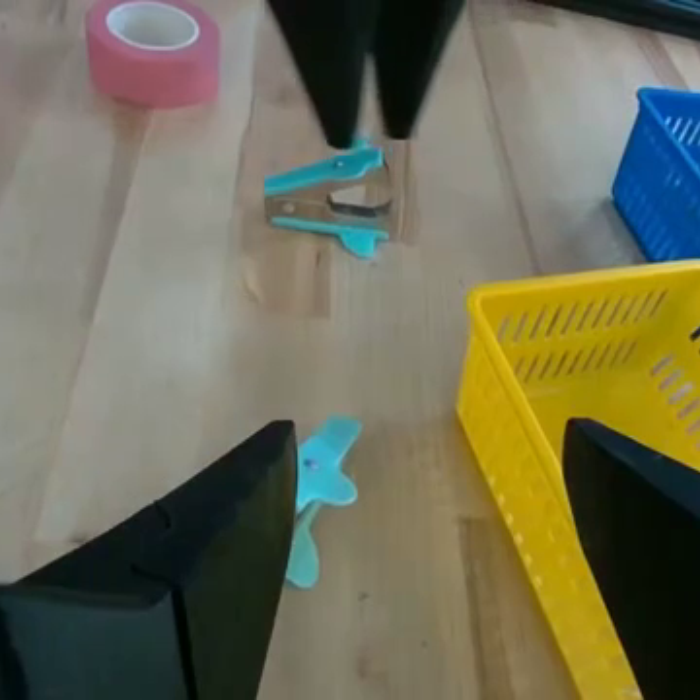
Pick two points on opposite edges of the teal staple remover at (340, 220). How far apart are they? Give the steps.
Real span ≈ 4.2 cm
Endpoints: (316, 164), (354, 253)
Span in the image = √((354 - 316)² + (253 - 164)²) = 97 px
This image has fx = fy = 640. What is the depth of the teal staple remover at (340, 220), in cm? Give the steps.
Distance from the camera = focal length · real span / span in the image = 640 · 4.2 / 97 = 27.7 cm
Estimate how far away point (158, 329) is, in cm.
23.3
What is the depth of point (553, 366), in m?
0.249
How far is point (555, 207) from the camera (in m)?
0.335
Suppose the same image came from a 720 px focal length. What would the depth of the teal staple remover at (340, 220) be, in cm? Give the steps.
Distance from the camera = focal length · real span / span in the image = 720 · 4.2 / 97 = 31.2 cm
